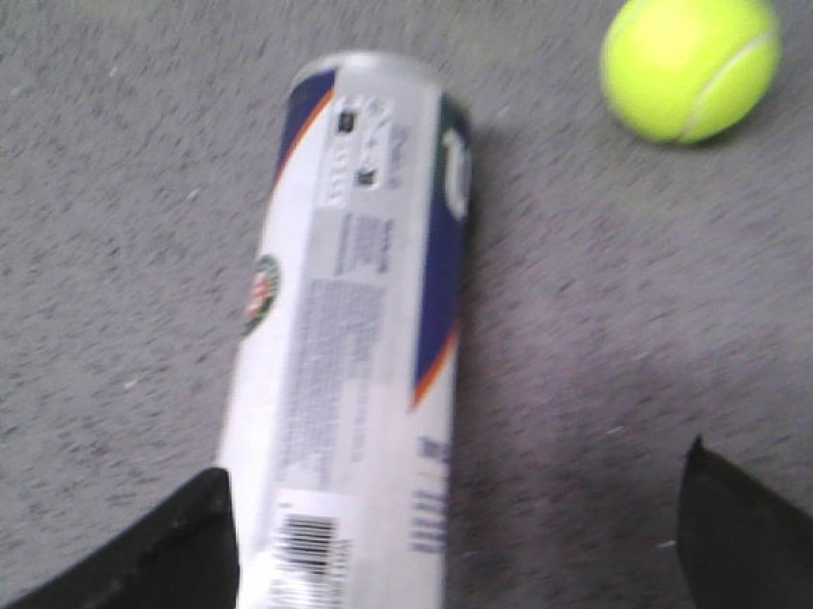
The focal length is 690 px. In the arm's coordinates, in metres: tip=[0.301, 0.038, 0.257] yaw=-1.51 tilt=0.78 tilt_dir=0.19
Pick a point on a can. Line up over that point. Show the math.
Can: at (334, 452)
Spot straight below the gripper: (516, 569)
Offset right in the picture ~ -0.046 m
Offset up in the picture ~ 0.029 m
Picture right, in the arm's axes = (cos(yaw), sin(yaw)) = (cos(-1.51), sin(-1.51)) = (0.061, -0.998)
Picture up, in the arm's axes = (-sin(yaw), cos(yaw)) = (0.998, 0.061)
Move = offset right * picture right + offset up * picture up = -0.046 * (0.061, -0.998) + 0.029 * (0.998, 0.061) = (0.026, 0.048) m
Goal = tip + move = (0.301, 0.038) + (0.026, 0.048) = (0.327, 0.086) m
Length of the move = sqrt(0.026**2 + 0.048**2) = 0.055 m
Lined up before moving (within 0.02 m)? 0.055 >= 0.02, so no
